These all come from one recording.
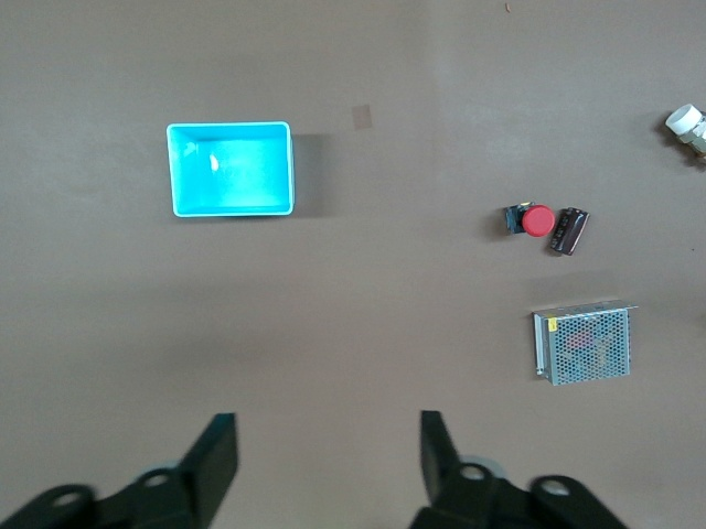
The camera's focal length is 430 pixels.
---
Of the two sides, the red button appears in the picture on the right.
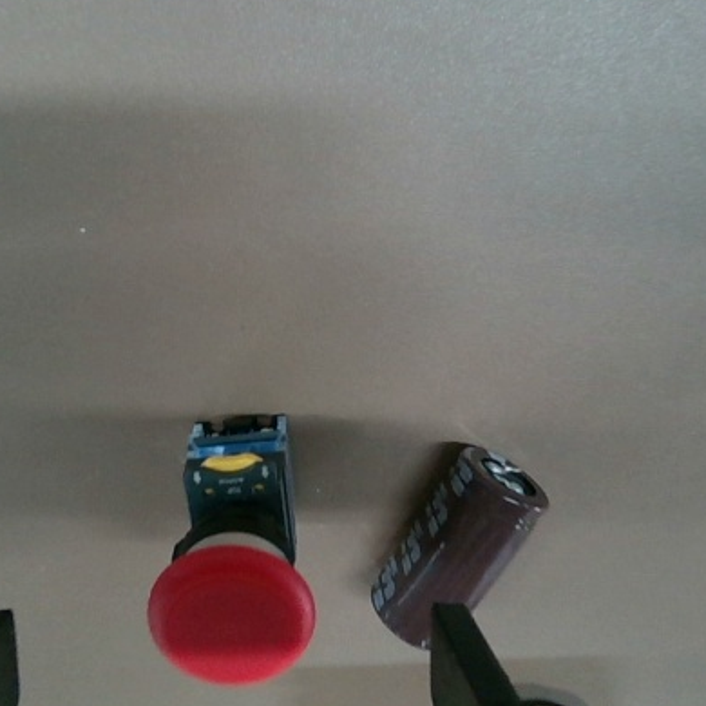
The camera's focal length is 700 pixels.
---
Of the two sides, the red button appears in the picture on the left.
